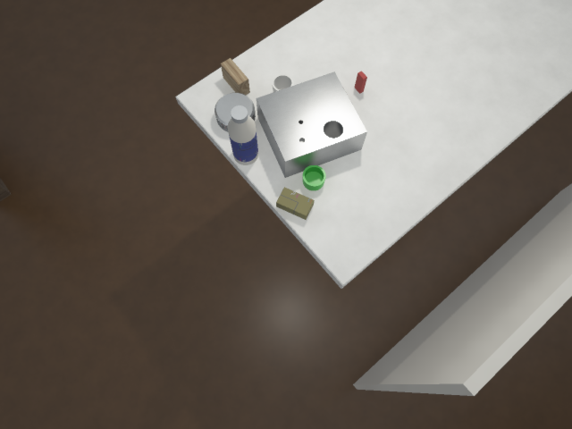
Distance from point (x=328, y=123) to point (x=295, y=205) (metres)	0.178 m
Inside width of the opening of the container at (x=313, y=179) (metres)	0.039 m
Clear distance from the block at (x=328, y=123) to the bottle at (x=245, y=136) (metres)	0.029 m
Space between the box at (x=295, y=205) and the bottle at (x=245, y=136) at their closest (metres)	0.092 m
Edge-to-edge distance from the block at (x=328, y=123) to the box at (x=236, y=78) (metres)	0.064 m
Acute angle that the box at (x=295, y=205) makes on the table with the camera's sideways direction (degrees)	26°
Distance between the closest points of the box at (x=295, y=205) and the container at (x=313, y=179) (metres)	0.024 m
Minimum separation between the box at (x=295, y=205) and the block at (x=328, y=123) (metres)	0.030 m
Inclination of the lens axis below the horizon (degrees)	69°
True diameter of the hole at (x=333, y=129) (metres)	0.041 m
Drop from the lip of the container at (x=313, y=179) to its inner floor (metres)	0.020 m
